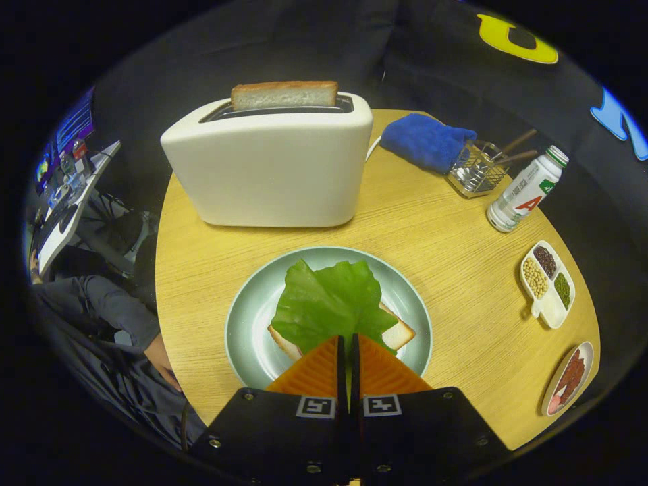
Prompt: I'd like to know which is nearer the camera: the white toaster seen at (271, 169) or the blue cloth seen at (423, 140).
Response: The white toaster, by the look of it.

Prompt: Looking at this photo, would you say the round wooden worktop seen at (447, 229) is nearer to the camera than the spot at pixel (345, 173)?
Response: No.

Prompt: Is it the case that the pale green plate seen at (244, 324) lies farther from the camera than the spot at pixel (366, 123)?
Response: Yes.

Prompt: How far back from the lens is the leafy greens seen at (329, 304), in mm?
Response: The leafy greens seen at (329, 304) sits about 159 mm away.

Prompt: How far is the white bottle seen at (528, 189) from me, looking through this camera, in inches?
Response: Roughly 8.9 in.

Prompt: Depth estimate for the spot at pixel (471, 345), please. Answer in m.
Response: Its depth is about 0.203 m.

